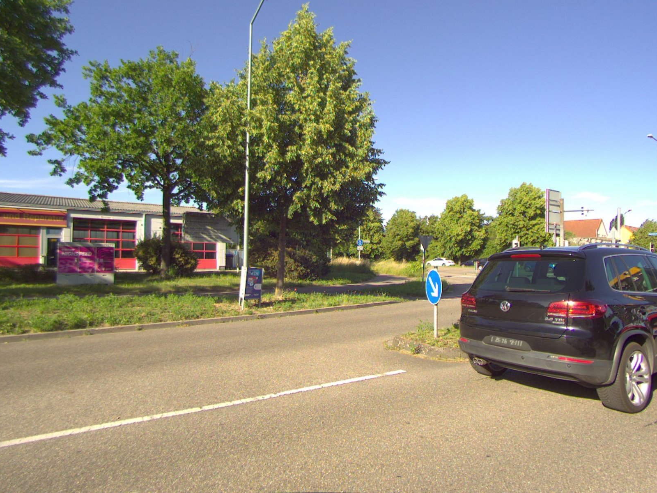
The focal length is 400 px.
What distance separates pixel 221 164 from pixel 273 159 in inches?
62.9

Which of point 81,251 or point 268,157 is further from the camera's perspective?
point 81,251

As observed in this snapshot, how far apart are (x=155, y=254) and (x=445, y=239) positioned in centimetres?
5915

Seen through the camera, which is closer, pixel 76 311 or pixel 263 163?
pixel 76 311

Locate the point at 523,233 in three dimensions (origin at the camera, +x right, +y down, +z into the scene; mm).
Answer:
(29060, -1787, 60775)

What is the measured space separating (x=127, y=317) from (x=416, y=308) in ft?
26.2

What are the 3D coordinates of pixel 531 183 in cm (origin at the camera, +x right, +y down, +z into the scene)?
(3082, -914, 6201)

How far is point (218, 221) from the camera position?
903 inches

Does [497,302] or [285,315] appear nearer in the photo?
[497,302]

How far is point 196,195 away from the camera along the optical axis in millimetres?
19726

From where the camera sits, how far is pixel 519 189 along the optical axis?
61198 mm

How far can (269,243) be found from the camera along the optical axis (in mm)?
22973

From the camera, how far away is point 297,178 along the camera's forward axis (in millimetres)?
13326

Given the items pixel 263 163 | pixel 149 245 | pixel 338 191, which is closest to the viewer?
pixel 263 163

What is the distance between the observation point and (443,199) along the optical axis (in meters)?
73.5

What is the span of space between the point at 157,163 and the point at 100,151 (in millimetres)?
3270

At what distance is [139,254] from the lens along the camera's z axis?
19416mm

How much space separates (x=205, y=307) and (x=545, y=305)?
8.73 metres

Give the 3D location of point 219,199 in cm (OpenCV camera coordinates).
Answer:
(-344, -143, 1273)

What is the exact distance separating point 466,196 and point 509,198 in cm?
766

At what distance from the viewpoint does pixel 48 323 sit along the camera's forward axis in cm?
834

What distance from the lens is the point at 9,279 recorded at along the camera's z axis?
15615mm

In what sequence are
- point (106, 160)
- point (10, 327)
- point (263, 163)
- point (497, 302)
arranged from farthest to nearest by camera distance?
point (106, 160), point (263, 163), point (10, 327), point (497, 302)
